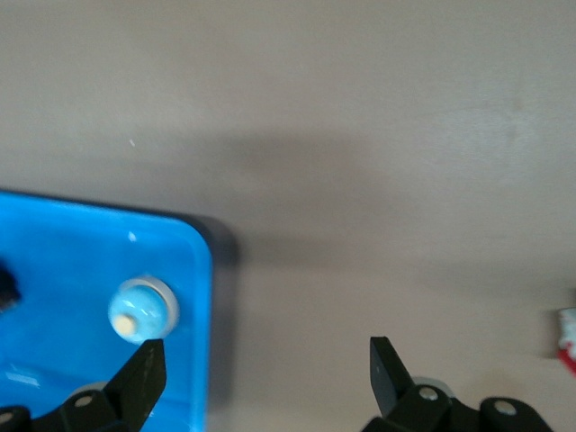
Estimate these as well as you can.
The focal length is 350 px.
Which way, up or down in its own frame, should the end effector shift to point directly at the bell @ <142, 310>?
Down
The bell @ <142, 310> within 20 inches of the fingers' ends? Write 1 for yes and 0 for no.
1
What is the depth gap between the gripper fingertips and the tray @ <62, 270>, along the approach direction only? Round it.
~8 inches
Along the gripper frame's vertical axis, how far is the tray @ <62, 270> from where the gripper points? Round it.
Down by 1 inch
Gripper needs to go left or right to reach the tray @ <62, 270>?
Left
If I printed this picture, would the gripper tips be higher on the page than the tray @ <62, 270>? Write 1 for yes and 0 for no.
0
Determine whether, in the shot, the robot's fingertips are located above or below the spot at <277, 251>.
Below
